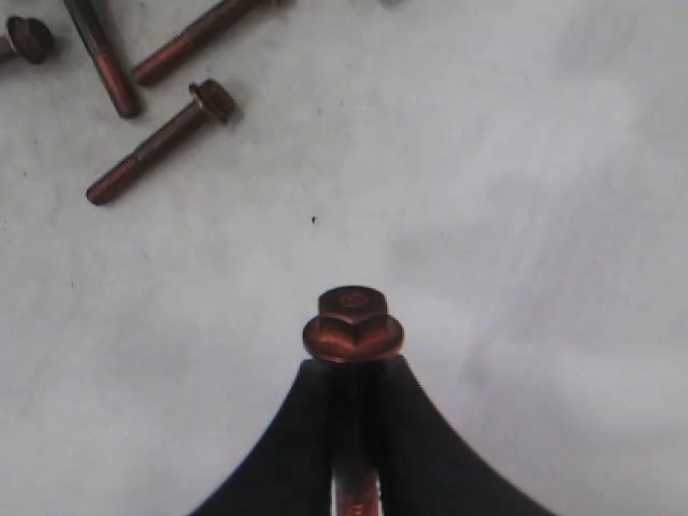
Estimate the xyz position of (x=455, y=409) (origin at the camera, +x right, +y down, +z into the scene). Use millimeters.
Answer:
(43, 69, 209)

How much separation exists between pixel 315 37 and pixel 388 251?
0.293ft

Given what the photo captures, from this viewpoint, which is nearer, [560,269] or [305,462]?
[305,462]

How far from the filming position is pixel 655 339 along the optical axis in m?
0.201

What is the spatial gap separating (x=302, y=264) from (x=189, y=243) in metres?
0.047

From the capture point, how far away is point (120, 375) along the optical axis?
22.1 cm

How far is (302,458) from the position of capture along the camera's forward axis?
7.8cm

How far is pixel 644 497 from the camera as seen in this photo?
204 millimetres

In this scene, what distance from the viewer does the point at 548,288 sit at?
0.204 meters

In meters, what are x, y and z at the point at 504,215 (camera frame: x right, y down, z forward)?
(0.062, -0.008, 0.205)

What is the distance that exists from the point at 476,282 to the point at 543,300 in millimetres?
26

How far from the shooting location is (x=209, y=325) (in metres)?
0.217

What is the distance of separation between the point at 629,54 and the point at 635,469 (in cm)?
15.8

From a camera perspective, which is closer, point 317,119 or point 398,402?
point 398,402

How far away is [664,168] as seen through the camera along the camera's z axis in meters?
0.199

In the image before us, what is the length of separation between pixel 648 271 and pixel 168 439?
0.661ft

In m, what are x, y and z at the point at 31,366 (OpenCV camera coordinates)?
(-0.132, 0.055, 0.224)

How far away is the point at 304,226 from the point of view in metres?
0.212

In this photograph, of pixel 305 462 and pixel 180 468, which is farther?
pixel 180 468

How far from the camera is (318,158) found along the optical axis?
0.690 ft

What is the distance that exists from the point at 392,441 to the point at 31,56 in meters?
0.217
